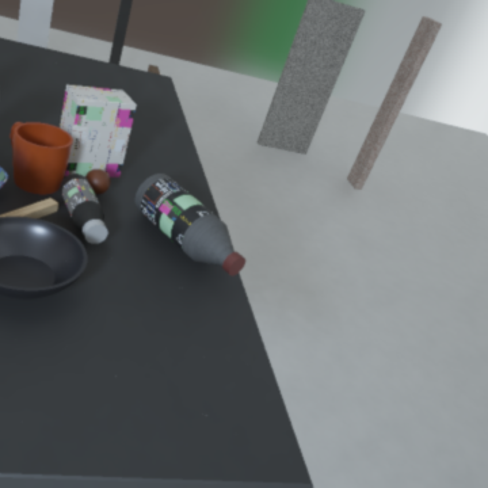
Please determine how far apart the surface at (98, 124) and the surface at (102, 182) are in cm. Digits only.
9.3
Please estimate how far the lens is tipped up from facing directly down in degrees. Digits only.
61
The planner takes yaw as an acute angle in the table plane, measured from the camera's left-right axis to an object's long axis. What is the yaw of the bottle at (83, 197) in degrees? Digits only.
62
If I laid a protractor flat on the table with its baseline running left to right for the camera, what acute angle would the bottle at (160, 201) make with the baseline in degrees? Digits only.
46
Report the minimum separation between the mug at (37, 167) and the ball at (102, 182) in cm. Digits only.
3.0
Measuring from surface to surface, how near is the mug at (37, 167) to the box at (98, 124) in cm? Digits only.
1.1
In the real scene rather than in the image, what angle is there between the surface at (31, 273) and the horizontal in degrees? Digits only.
0
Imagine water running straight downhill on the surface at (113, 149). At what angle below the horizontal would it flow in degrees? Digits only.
90
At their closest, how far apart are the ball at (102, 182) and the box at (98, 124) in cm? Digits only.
2.9
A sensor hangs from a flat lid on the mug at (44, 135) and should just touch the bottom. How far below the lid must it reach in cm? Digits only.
7.6
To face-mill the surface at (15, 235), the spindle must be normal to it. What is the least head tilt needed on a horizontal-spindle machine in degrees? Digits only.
40
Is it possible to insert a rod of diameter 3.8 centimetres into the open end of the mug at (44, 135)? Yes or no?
yes
